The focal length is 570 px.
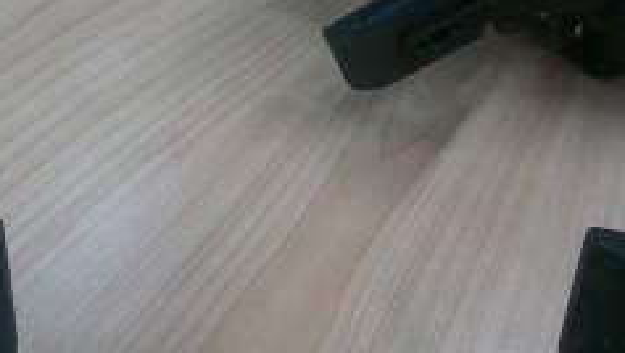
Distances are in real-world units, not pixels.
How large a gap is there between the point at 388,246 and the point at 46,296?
0.093 m

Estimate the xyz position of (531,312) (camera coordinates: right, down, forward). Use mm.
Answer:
(59, 38, 163)

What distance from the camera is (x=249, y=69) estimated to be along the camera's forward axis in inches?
8.00

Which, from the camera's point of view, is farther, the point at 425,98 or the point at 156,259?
the point at 425,98

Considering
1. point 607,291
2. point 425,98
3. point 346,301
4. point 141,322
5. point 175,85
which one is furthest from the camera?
point 425,98

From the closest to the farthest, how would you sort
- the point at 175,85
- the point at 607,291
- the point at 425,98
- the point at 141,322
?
the point at 607,291 → the point at 141,322 → the point at 175,85 → the point at 425,98

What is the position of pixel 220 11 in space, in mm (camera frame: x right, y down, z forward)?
(-36, -63, 223)

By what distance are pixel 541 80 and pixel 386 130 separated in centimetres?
8.5

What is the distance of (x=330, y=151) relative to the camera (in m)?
0.186

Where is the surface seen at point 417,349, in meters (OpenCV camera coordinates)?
(0.026, 0.043, 0.144)

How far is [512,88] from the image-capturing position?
0.783 ft

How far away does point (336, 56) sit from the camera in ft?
0.566

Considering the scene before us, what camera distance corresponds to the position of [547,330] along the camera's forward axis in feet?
0.525

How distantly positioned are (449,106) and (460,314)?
0.090 metres

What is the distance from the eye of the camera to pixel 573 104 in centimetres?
24.1

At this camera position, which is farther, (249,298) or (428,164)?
(428,164)

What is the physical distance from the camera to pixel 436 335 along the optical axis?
148mm

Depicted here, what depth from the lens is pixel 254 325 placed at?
136mm

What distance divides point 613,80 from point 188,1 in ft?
0.586

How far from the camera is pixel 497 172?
7.90 inches

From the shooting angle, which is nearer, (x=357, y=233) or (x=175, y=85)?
(x=357, y=233)

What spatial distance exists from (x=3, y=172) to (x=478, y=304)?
0.133 m

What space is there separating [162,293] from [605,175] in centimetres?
16.3
